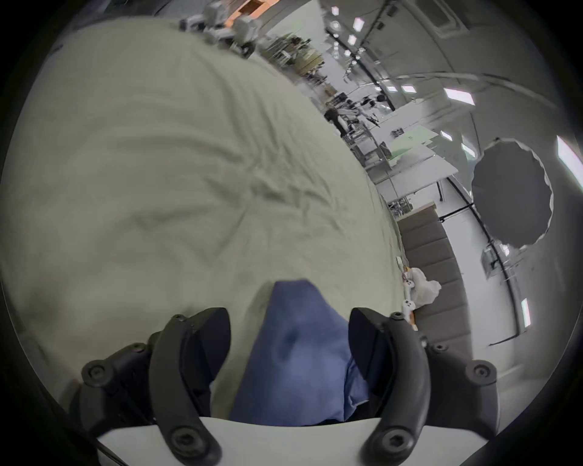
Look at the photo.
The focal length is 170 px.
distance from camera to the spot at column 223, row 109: 8 inches
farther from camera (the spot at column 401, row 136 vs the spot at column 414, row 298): the spot at column 401, row 136
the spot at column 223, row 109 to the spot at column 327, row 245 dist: 11 inches
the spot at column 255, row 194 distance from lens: 8 inches
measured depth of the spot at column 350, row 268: 12 inches
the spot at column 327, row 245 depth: 11 inches
